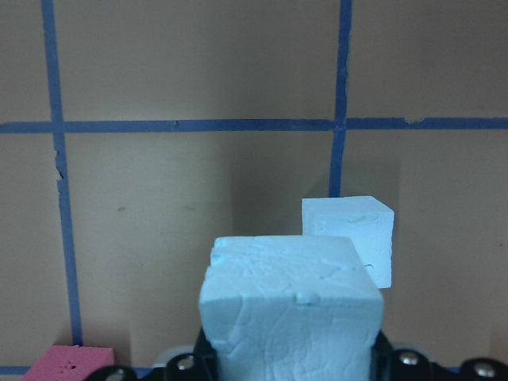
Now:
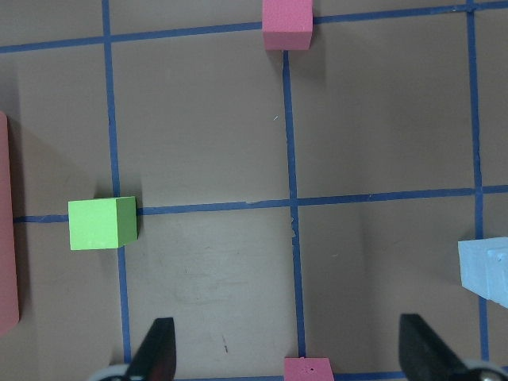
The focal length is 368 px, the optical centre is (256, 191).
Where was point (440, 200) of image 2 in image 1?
[280, 136]
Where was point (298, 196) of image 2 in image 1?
[65, 118]
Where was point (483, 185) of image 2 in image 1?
[348, 116]
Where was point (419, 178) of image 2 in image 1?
[251, 100]
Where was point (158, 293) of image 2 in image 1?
out of view
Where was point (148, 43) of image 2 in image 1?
out of view
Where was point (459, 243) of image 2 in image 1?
[303, 201]
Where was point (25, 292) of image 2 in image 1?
out of view
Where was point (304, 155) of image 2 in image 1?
[71, 50]
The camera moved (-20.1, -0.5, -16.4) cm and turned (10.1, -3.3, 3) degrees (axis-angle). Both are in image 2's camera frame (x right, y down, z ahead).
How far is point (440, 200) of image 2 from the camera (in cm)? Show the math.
Match in image 1: (280, 136)
Lens distortion: small
With the camera's turn undone = (280, 136) rotated by (-10.1, 3.3, -3) degrees = (300, 199)
Shift in x = 300 - 440 = -140 px
Pixels from centre = 300 - 256 = 44 px
Depth = (focal length × move right - pixels from centre × move ahead) / shift = (368 × (-20.1) - 44 × (-16.4)) / (-140) = (-7396.8 - (-721.6)) / (-140) = -6675.2 / (-140) = 47.7 cm
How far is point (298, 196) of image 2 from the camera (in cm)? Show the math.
Match in image 1: (65, 118)
Lens distortion: small
With the camera's turn undone = (65, 118) rotated by (-10.1, 3.3, -3) degrees = (92, 194)
Shift in x = 92 - 298 = -206 px
Pixels from centre = 92 - 256 = -164 px
Depth = (focal length × move right - pixels from centre × move ahead) / shift = (368 × (-20.1) - (-164) × (-16.4)) / (-206) = (-7396.8 - 2689.6) / (-206) = -10086.4 / (-206) = 49.0 cm
